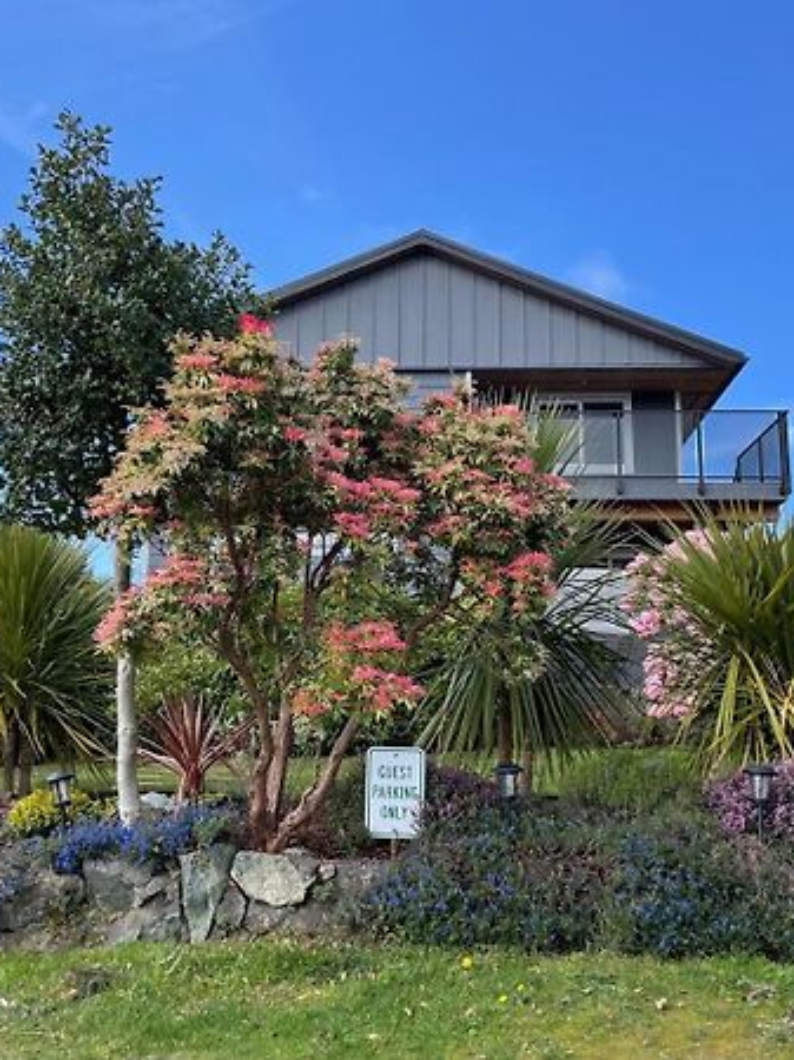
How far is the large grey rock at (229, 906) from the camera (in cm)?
539.8
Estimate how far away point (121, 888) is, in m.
5.605
